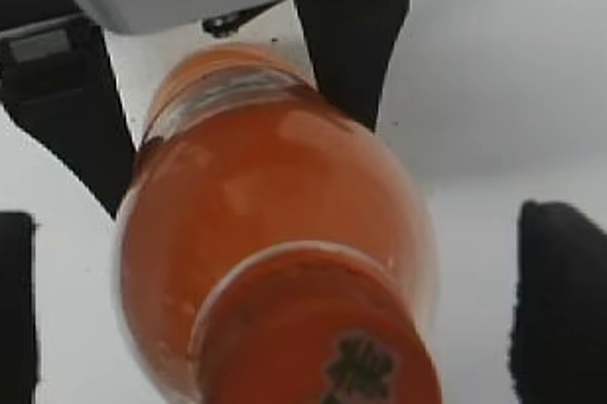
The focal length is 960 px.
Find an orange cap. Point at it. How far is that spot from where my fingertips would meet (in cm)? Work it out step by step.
Where the fingertips would meet: pixel (282, 286), depth ≈ 12.1 cm
Orange cap: pixel (320, 385), depth ≈ 11.7 cm
Ahead = object depth − fingertip depth = 11.7 − 12.1 = -0.4 cm
Right of the fingertips ≈ 0.5 cm
Down from the fingertips ≈ 1.1 cm
Distance = √(ahead² + right² + down²) = √((-0.4)² + 0.5² + 1.1²) = 1.3 cm
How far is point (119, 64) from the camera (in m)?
0.343
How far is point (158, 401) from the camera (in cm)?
35.2
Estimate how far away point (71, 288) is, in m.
0.346
